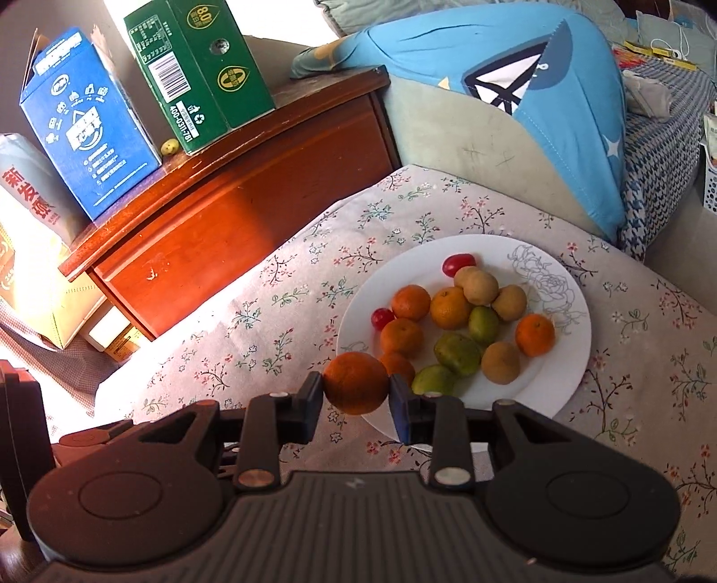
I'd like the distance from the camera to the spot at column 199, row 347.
36.0 cm

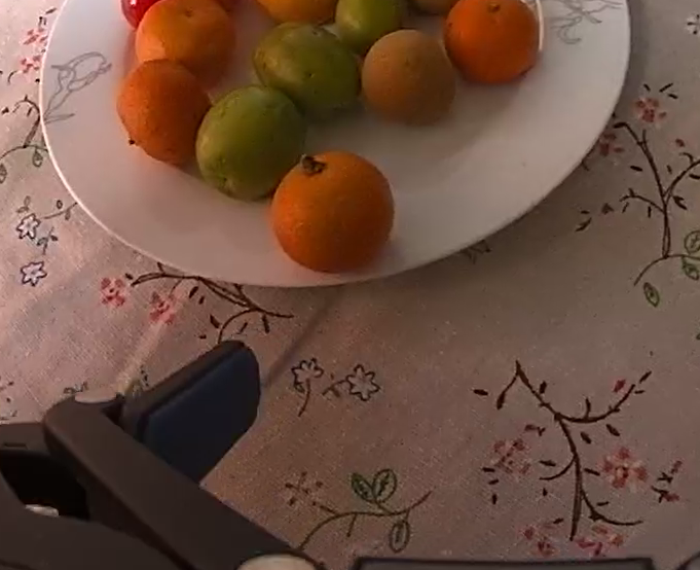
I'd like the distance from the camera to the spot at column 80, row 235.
23.5 cm

